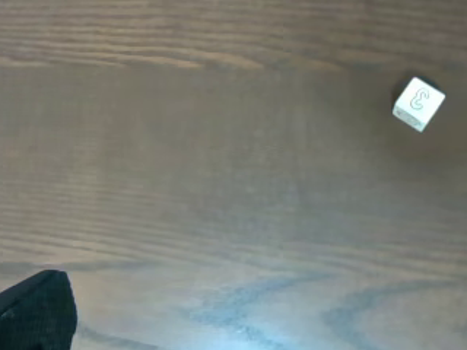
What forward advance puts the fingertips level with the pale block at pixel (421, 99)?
Looks like 28.9 centimeters.
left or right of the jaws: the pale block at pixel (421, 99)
For the pale block at pixel (421, 99), it's right.
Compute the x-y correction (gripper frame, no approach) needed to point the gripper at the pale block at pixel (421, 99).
Move 11.0 centimeters right and 7.8 centimeters down.
